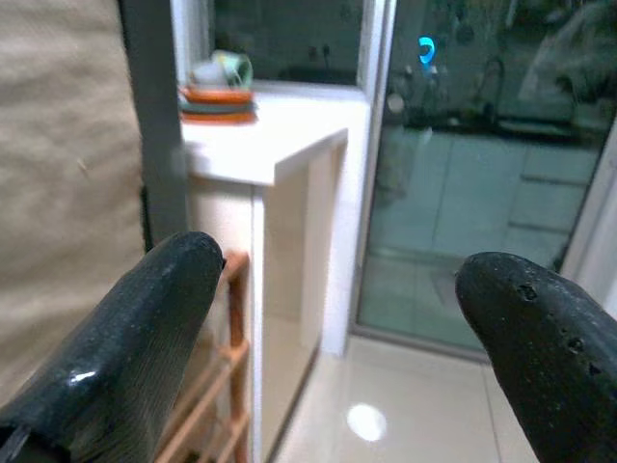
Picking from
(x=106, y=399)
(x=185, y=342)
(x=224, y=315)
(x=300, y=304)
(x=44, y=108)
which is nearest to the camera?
(x=106, y=399)

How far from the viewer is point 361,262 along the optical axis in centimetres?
127.1

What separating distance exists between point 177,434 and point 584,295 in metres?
0.57

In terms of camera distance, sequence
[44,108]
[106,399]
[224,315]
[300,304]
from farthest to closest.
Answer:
[300,304] > [224,315] > [44,108] > [106,399]

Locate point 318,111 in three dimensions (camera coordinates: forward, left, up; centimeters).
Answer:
(104.1, -2.5, 31.1)

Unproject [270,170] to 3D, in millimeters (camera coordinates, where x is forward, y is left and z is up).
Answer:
(583, 58, 86)

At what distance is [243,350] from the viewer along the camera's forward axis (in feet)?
2.31

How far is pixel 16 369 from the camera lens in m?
0.29

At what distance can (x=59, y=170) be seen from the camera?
302 millimetres

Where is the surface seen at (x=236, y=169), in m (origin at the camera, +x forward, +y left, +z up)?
(0.589, 0.109, 0.089)

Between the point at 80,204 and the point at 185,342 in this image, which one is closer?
the point at 185,342

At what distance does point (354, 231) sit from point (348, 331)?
0.42 metres

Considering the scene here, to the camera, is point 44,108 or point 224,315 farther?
point 224,315

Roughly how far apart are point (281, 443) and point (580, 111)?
1.18 meters

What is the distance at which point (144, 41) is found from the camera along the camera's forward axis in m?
0.38

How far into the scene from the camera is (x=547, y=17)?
39.15 inches

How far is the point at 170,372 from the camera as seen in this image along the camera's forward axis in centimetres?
7.4

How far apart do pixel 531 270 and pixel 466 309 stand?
2.2 centimetres

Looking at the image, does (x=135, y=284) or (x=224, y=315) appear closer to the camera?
(x=135, y=284)

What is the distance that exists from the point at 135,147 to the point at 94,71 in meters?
0.08

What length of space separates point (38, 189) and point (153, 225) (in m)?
0.15

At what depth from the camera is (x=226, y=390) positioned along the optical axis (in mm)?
718

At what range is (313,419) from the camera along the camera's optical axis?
1.06 meters
